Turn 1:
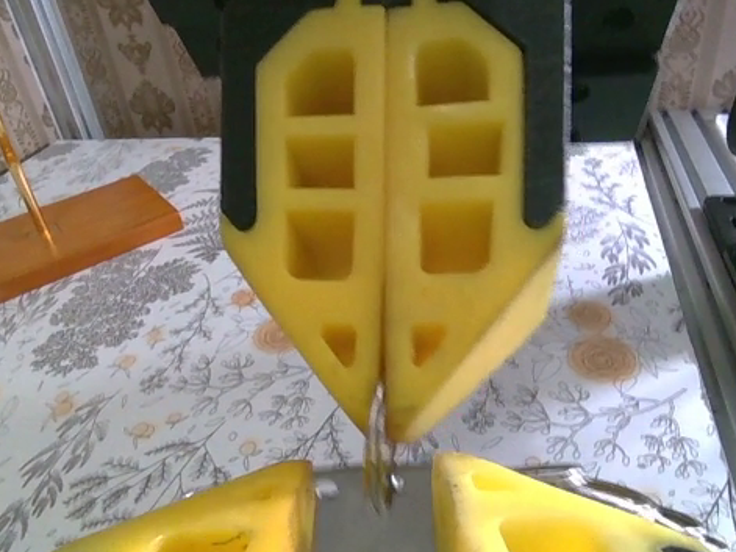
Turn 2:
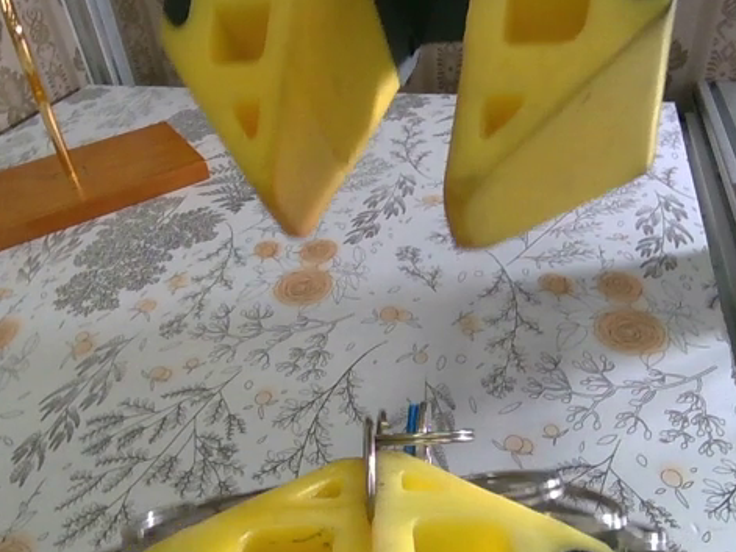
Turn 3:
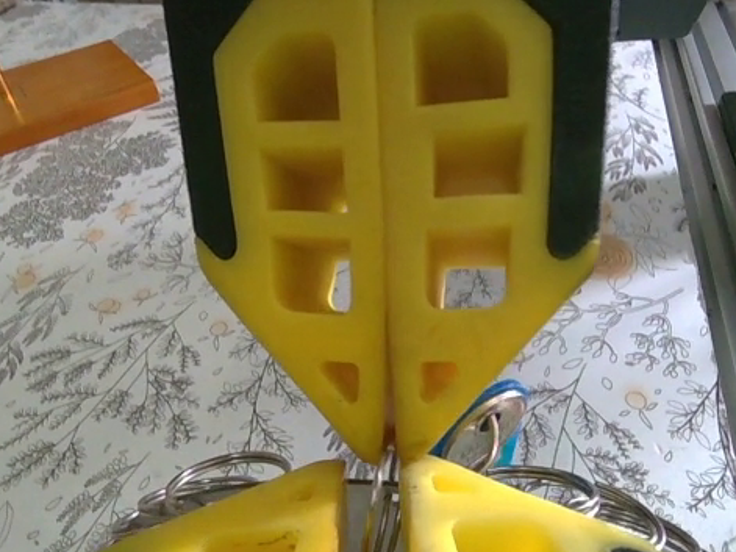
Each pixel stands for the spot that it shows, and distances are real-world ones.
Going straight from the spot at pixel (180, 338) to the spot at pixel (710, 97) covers 0.419 meters.
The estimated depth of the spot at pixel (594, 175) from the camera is 0.069 meters.
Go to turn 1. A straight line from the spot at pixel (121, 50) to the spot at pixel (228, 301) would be 0.487 meters long.
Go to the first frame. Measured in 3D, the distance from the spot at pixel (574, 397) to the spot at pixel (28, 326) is 0.384 meters.
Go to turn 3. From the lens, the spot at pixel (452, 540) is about 0.067 meters away.
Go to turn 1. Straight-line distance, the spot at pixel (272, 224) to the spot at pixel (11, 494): 0.316 meters.
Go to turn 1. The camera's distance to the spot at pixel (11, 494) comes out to 0.322 meters.
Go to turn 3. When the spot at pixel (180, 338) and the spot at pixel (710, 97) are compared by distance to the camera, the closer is the spot at pixel (180, 338).
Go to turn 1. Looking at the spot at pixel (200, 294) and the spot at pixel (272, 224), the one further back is the spot at pixel (200, 294).
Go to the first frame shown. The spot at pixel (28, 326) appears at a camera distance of 0.449 meters.
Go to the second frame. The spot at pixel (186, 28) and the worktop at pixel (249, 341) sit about 0.285 meters from each other.
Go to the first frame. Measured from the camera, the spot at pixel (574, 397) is 0.337 meters away.
